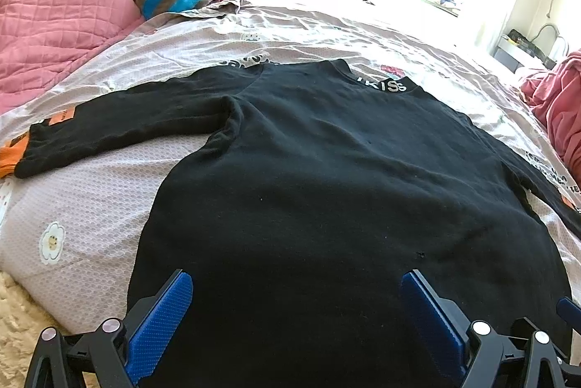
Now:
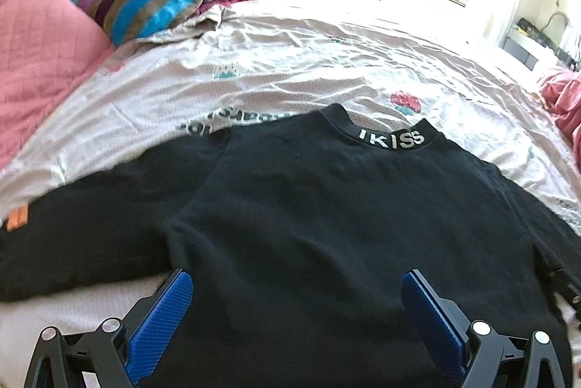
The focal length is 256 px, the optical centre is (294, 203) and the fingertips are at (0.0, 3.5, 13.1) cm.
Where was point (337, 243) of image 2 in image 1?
[346, 127]
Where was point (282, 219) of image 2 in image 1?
[306, 110]
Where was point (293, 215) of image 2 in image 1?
[312, 110]
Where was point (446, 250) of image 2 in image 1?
[429, 149]
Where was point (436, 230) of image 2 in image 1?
[419, 138]
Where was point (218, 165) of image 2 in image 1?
[257, 80]
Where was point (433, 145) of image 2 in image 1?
[413, 93]
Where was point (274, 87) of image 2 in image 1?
[292, 47]
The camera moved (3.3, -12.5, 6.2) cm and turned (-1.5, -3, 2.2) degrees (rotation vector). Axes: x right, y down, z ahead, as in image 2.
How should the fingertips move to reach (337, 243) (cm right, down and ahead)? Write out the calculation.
Same point in image 1: (346, 127)
Lens distortion: small
With the camera's turn undone = (346, 127) rotated by (1.5, 3, -2.2) degrees = (357, 116)
Parallax in y = 116 - 243 = -127 px
Pixels from centre = 116 - 203 = -87 px
Depth = (focal length * move down - pixels from centre * move ahead) / parallax = (256 * (-12.5) - (-87) * 6.2) / (-127) = (-3200 - (-539.4)) / (-127) = -2660.6 / (-127) = 20.9 cm
Right of the camera = (x - centre x) * depth / focal length = (337 - 294) * 20.9 / 256 = 3.5 cm
Down from the camera = (y - centre y) * depth / focal length = (243 - 203) * 20.9 / 256 = 3.3 cm
From the fingertips = (right, down, depth) - fingertips = (3.5, 3.3, 20.9) - (0.0, 3.5, 13.1) = (3.5, -0.2, 7.8) cm
Between the fingers? no
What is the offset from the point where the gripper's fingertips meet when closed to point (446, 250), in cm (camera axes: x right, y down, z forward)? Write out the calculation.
Same point in image 1: (429, 149)
Lens distortion: too large to triangulate
Estimated depth: about 20.4 cm
Right of the camera: about 14.1 cm
Down from the camera: about 4.3 cm
From the fingertips = (right, down, depth) - fingertips = (14.1, 4.3, 20.4) - (0.0, 3.5, 13.1) = (14.1, 0.8, 7.3) cm
Between the fingers? no
